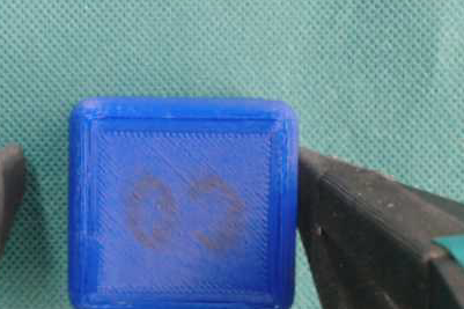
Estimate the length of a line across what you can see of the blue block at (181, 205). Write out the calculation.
Actual size ≈ 4.2 cm
Edges: (69, 205), (295, 207)
Size in the image = √((295 − 69)² + (207 − 205)²) = 226 px
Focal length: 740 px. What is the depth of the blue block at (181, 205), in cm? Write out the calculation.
Distance from the camera = focal length × actual size ÷ size in the image = 740 × 4.2 ÷ 226 = 13.8 cm
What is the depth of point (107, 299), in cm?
13.8
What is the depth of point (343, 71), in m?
0.171
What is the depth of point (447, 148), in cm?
17.2
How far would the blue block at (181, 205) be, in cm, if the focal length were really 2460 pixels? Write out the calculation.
Distance from the camera = focal length × actual size ÷ size in the image = 2460 × 4.2 ÷ 226 = 45.7 cm
